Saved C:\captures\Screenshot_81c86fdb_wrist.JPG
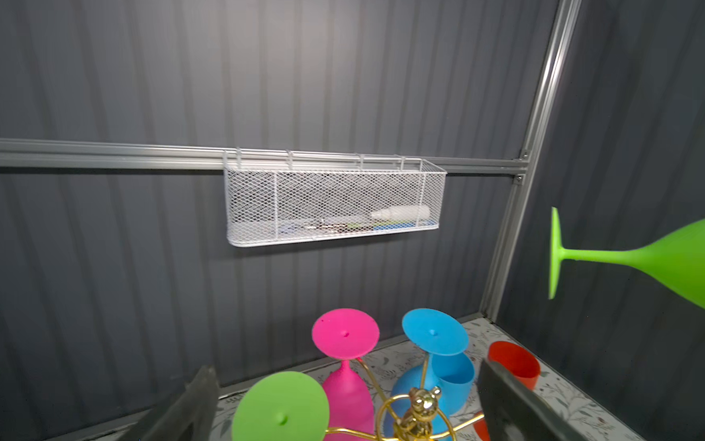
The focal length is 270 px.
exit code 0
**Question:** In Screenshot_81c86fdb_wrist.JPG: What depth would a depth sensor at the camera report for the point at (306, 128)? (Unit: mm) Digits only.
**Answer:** 501

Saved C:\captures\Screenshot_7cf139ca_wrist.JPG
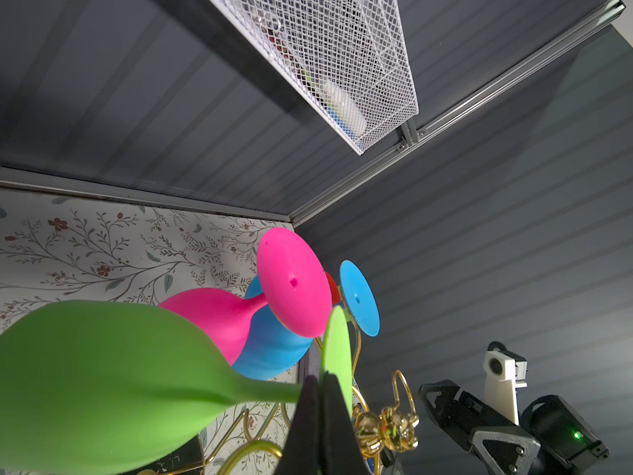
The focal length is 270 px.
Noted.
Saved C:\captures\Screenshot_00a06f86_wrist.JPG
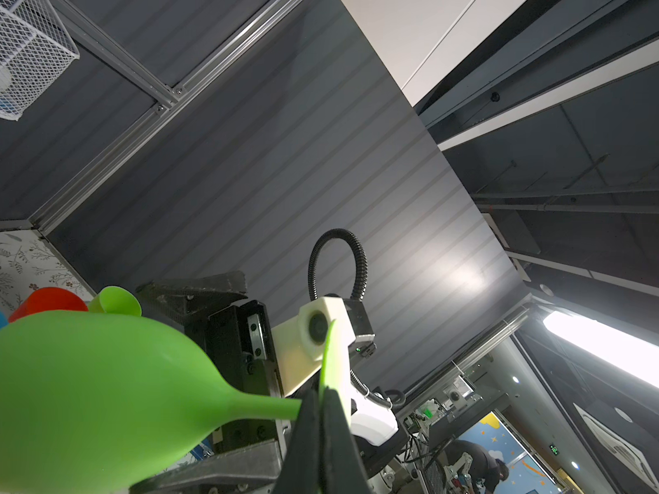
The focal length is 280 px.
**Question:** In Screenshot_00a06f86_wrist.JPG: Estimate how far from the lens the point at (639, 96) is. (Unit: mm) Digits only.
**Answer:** 1999

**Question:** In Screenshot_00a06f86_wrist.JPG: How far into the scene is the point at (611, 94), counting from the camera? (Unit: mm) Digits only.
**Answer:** 2137

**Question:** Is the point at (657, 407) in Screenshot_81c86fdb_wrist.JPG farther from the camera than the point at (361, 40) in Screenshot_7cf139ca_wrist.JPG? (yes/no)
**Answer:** Yes

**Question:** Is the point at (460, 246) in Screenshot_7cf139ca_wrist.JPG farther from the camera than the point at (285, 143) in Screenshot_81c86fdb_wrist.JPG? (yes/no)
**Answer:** Yes

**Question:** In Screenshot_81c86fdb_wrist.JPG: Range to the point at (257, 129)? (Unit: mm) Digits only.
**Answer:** 467

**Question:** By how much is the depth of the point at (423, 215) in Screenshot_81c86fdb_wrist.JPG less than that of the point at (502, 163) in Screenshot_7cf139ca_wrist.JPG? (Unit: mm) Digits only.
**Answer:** 178

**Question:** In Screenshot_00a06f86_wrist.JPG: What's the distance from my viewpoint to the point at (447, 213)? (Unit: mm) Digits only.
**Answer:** 785

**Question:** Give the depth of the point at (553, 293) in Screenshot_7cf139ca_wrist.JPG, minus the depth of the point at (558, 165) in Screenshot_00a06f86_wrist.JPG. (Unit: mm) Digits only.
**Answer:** -2158

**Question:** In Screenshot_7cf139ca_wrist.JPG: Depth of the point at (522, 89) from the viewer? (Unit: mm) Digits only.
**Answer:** 681

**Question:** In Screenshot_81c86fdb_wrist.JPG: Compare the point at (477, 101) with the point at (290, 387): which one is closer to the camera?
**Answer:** point at (290, 387)

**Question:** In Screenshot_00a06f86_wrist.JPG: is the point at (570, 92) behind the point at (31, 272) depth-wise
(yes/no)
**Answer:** Yes

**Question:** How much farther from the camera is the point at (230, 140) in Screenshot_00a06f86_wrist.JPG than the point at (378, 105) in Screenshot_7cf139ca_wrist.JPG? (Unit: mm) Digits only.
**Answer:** 366

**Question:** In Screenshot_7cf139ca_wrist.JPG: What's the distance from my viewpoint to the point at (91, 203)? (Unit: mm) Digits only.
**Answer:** 397

